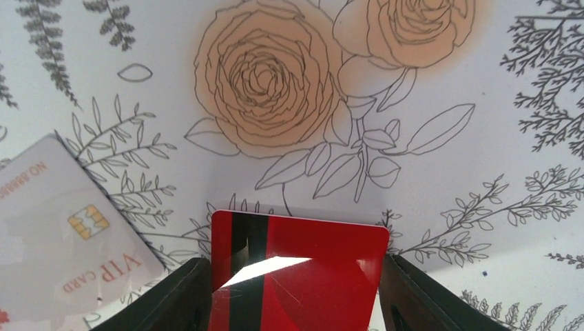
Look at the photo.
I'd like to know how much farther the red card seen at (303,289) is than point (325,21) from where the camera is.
24 mm.
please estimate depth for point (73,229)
94 mm.
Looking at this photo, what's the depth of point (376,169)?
84 mm.
